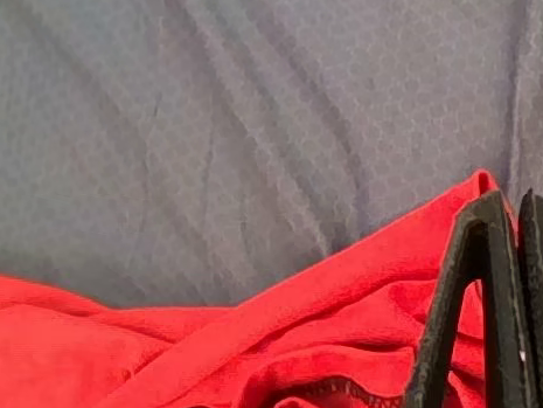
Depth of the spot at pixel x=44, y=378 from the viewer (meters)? 0.348 meters.
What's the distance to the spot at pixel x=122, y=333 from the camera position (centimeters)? 34.2 centimeters.
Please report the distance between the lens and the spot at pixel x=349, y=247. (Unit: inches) 13.4 inches.
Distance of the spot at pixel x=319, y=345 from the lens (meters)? 0.292 meters.
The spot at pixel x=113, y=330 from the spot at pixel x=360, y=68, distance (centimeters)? 15.9 centimeters.
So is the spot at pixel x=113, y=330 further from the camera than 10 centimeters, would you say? Yes.
